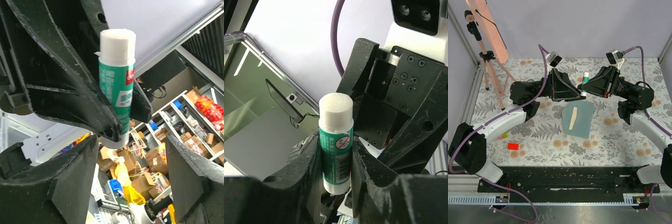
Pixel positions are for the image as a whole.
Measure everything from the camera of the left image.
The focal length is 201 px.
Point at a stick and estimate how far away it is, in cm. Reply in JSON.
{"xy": [116, 84], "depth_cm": 11.0}
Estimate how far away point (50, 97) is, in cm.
15.3
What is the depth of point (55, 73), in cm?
14.0
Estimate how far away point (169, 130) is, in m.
4.247
